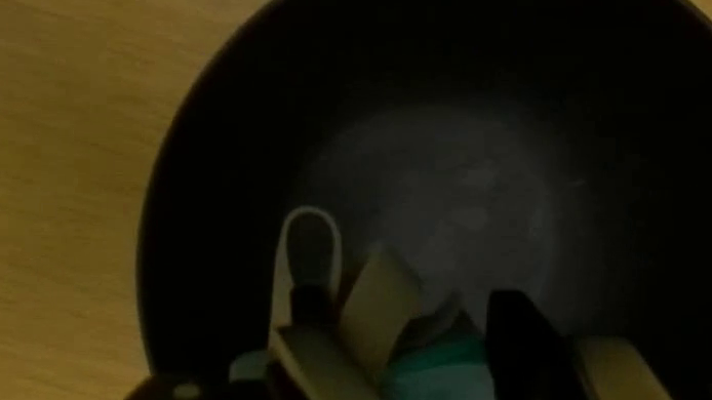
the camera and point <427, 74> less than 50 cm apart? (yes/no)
Yes.
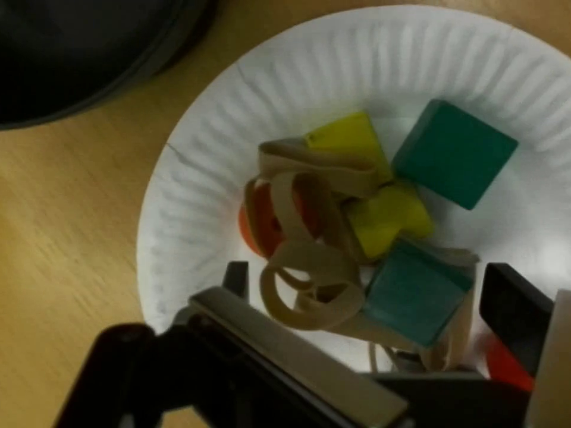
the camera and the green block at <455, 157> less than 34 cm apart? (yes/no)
Yes.
